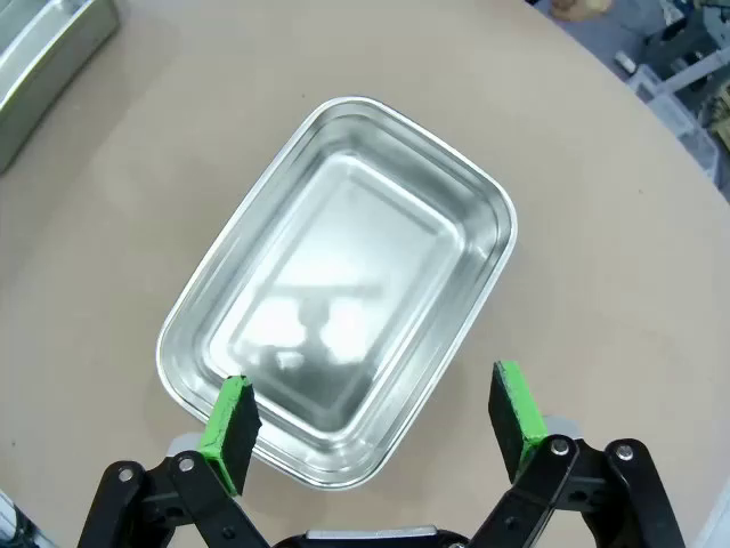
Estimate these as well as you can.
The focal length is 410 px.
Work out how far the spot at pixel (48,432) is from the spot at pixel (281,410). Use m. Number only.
0.171

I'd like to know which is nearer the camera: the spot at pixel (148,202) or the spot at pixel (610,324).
spot at pixel (148,202)

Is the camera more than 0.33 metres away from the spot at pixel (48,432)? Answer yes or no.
No.

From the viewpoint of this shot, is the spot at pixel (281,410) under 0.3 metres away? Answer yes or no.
Yes.

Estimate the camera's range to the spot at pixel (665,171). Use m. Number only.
0.291

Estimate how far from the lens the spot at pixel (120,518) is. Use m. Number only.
0.069

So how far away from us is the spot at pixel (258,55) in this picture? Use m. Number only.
0.250

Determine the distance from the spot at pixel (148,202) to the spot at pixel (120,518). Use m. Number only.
0.210

